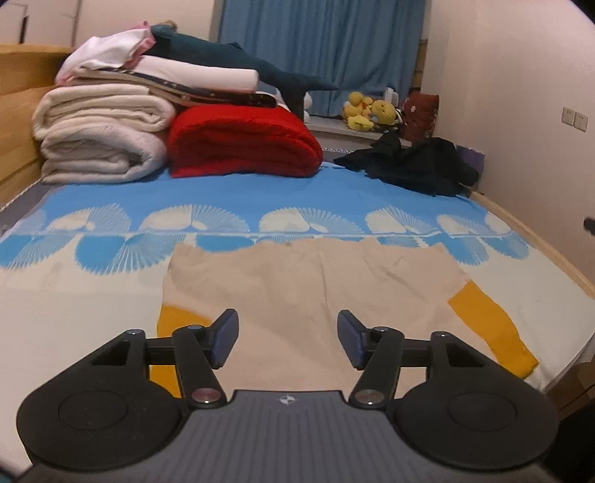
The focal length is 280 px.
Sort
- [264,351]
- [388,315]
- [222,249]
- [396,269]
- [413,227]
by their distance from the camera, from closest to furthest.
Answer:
[264,351]
[388,315]
[396,269]
[222,249]
[413,227]

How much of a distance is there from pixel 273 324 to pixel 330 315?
2.77 inches

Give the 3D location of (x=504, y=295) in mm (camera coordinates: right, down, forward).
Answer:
(520, 114, 518)

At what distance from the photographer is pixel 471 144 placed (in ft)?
4.821

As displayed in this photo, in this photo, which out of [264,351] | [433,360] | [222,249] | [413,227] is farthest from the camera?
[413,227]

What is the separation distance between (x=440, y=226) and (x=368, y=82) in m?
1.760

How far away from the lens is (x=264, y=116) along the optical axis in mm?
878

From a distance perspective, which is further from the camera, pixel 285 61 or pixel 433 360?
pixel 285 61

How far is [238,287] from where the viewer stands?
0.390m

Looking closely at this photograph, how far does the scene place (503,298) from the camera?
51.1cm

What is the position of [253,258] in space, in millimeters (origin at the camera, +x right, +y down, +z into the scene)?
(-61, 14, 438)

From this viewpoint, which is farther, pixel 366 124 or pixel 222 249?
pixel 366 124

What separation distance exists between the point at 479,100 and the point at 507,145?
397 mm

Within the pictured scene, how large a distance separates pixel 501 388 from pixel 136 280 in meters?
0.508

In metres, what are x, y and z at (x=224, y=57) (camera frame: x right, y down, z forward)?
(-0.263, -0.763, 0.881)

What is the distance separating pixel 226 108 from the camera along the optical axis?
2.811 ft

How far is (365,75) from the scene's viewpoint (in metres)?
1.911

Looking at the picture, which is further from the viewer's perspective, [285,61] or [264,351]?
[285,61]

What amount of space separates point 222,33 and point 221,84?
118.0 centimetres

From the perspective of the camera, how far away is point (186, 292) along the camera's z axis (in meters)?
0.377

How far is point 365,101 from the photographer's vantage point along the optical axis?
5.060ft

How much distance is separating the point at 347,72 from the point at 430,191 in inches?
56.15

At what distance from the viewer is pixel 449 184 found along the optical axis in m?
1.097
